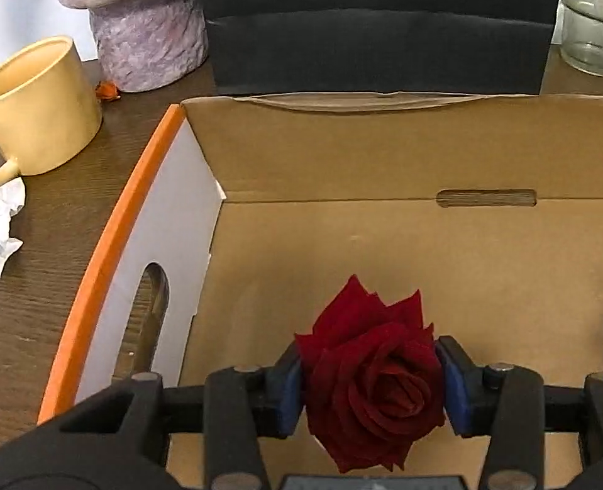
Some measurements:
Q1. At what distance from the camera does the mug at (33, 113) appear, in centimeters? A rough figure will do. Tell me briefly.
A1. 30 centimetres, roughly.

Q2. Taking depth into account, what's the distance between the box at (504, 163) and the mug at (33, 113), in centimeters? A rough figure will do. Tell me briefly.
A2. Best guess: 32 centimetres.

Q3. I'm trying to figure out how much farther back the box at (504, 163) is than pixel (433, 364). Any idea, in centimeters? A rough figure will do. Tell me briefly.
A3. By about 11 centimetres.

Q4. What's the distance from my viewpoint to the rose at (372, 390), in centimeters? A rough figure will do. Tell me briefly.
A4. Roughly 12 centimetres from the viewpoint.

Q5. which one is more distant pixel (536, 56) or pixel (109, 346)
Answer in a sentence.
A5. It's pixel (536, 56).

Q6. Is it pixel (7, 148) or pixel (369, 315) that's closer to the camera? Tell me briefly.
A6. Pixel (369, 315).

Q7. what is distance of pixel (150, 312) to the camera
Report lengths in centimeters. A rough figure will do. Answer in a sentence.
A7. It's 19 centimetres away.

Q8. Work out how far pixel (258, 327) is from the camera's viewpoint. Report lengths in centimeters. A rough figure will do. Tell me briefly.
A8. Maybe 22 centimetres.

